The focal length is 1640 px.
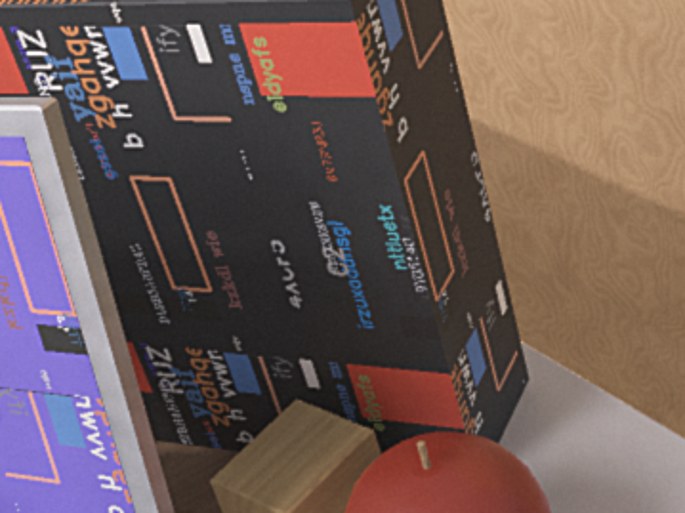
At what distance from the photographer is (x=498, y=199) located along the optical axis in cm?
112.3

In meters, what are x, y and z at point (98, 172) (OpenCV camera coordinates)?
(-0.086, -0.030, 0.577)

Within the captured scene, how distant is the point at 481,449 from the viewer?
52.9 cm

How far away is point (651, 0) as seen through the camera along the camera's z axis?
2.876 ft

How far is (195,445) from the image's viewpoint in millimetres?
657

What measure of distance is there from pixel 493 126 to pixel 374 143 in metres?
0.57

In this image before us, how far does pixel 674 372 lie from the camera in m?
1.06

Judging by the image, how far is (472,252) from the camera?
58.2 cm

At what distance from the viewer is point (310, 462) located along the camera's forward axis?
1.879 ft

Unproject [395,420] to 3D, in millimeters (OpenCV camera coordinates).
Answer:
(20, 60, 598)

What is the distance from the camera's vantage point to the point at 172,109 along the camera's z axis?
1.783 ft

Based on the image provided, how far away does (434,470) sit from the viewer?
0.52 m

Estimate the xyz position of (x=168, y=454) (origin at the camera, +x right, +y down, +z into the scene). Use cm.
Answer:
(-7.0, 8.0, 65.8)
